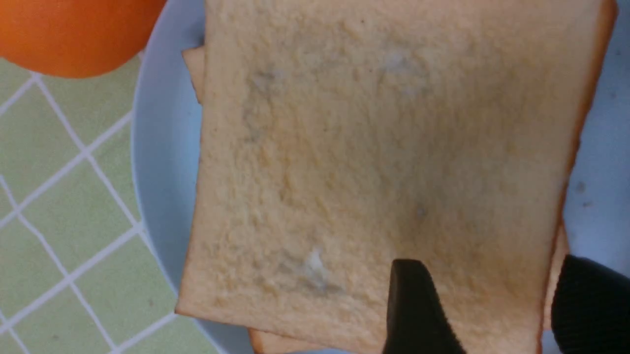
Q: distance between the orange at 74,29 and the top slice at 345,147? Answer: That's roughly 100 millimeters.
How far is the spot at pixel 239,260 away from the spot at pixel 186,70? Answer: Around 73 millimeters.
Of the spot at pixel 159,247 and the top slice at 345,147, which has the smaller depth? Answer: It looks like the top slice at 345,147 is nearer.
Would the spot at pixel 519,209 be more than 90 millimeters from the camera in this shot? Write 1 for yes and 0 for no. Answer: 1
Relative to the camera, is the spot at pixel 431,253 farther off than the spot at pixel 186,70? Write 1 for yes and 0 for no. Answer: 0
The spot at pixel 182,48 from the spot at pixel 519,209, distance? Answer: Somewhere around 124 millimeters.
Tell me if the orange at 74,29 is beyond 98 millimeters from the camera. Write 1 for yes and 0 for no. Answer: 1
In this photo, does the spot at pixel 182,48 lie less than 300 millimeters from the point the shot was taken from? Write 1 for yes and 0 for no. Answer: 1
